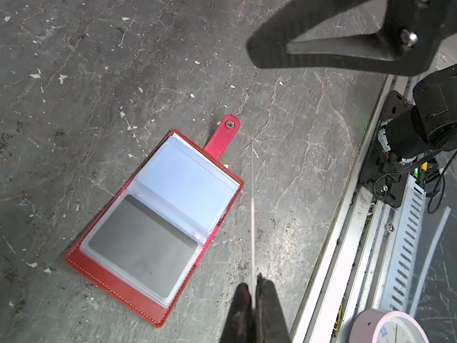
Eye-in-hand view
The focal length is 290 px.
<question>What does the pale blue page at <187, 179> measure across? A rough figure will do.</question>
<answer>0.06m.</answer>
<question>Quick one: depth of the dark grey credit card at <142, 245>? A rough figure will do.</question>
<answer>0.27m.</answer>
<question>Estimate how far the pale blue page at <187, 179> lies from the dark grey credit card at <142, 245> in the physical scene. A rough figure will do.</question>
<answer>0.07m.</answer>
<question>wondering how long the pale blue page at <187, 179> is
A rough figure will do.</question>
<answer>0.10m.</answer>
